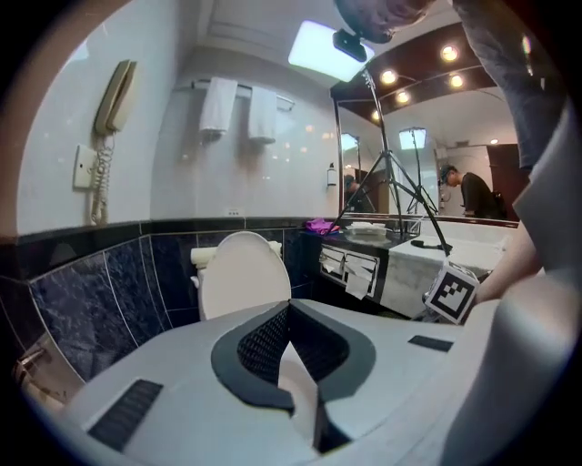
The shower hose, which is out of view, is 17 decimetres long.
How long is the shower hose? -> The shower hose is given as 17 decimetres long.
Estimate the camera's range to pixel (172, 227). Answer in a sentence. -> I'd say 20.5 in.
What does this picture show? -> It shows a bathroom with a toilet, a counter under a large mirror, hanging white towels, a light on a tripod and a person at the right, with part of the gripper in the foreground.
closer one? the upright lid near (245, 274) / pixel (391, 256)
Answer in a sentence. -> Pixel (391, 256) is the nearer one.
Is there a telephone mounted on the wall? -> Yes, a beige phone with a coiled cord hangs on the wall at the left.
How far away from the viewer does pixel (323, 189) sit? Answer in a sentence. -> That's 36.2 in.
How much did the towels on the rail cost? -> The photo can't tell us what the towels cost.
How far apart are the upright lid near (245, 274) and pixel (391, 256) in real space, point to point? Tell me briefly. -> About 21.0 in, straight-line.
